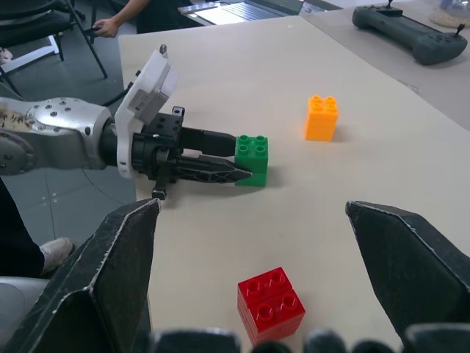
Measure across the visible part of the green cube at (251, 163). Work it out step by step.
Real size ≈ 4.7 cm
Opposite edges: (251, 137), (251, 185)
Apparent size = 185 - 137 = 48 px
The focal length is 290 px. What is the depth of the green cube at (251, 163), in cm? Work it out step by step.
Depth = focal length × real size / apparent size = 290 × 4.7 / 48 = 28.4 cm
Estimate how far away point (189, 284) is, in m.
0.22
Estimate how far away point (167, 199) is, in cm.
27.7
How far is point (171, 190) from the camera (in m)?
0.28
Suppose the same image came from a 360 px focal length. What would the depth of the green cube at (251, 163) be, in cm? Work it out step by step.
Depth = focal length × real size / apparent size = 360 × 4.7 / 48 = 35.2 cm
